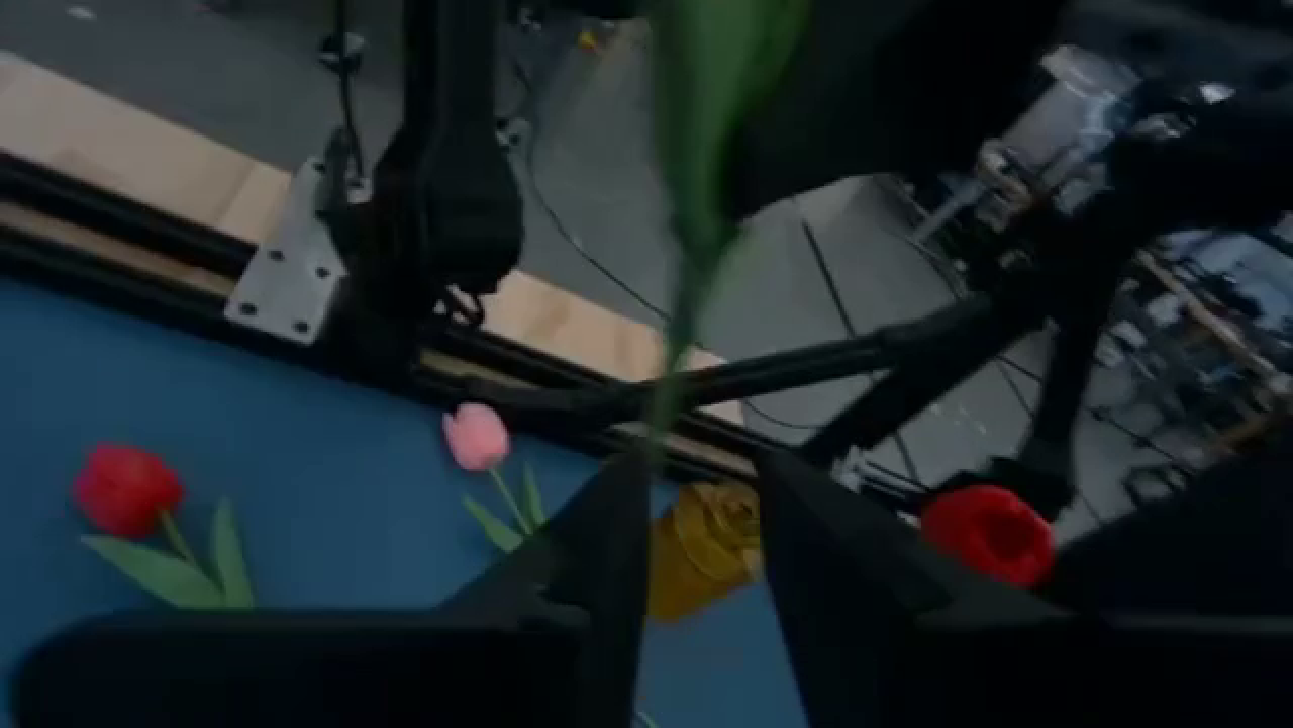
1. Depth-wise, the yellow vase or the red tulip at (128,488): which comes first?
The red tulip.
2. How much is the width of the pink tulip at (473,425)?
Approx. 3.7 cm.
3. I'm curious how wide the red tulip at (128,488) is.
Approx. 4.0 cm.
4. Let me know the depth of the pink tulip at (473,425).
Approx. 42.9 cm.
